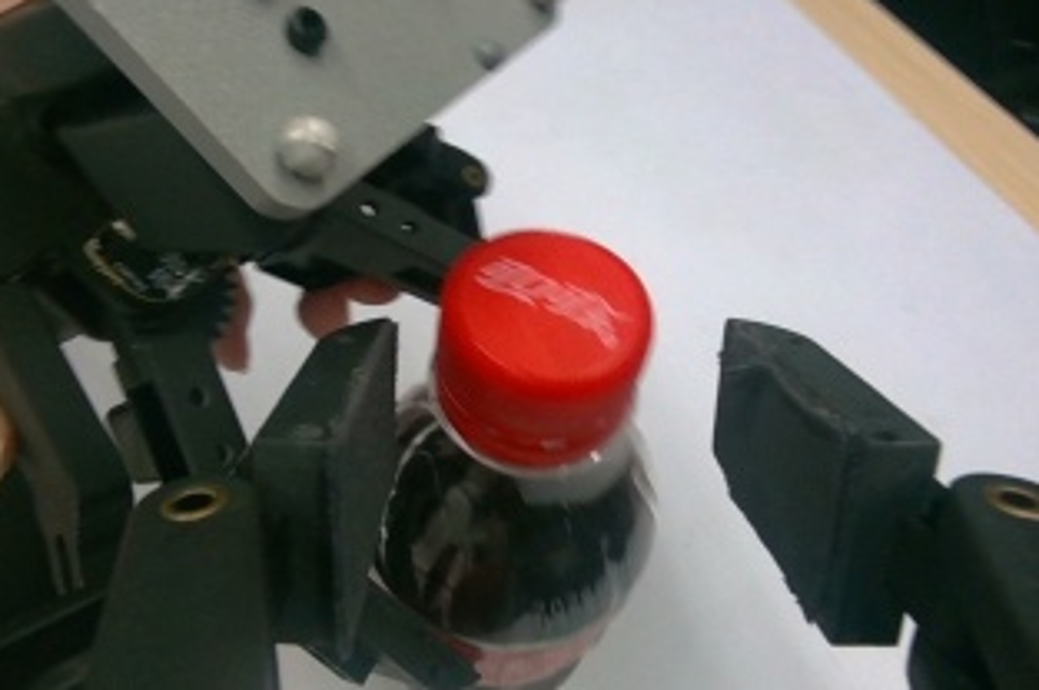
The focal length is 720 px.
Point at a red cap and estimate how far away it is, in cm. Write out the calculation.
Location: (542, 340)
Opposite edges: (517, 467), (564, 233)
Span in the image = sqrt((564 - 517)**2 + (467 - 233)**2) = 239 px
Physical span ~ 3.0 cm
Distance = focal length * physical span / span in the image = 720 * 3.0 / 239 = 9.0 cm
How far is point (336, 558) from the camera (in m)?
0.084
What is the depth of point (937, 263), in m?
0.373
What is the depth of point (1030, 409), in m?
0.325
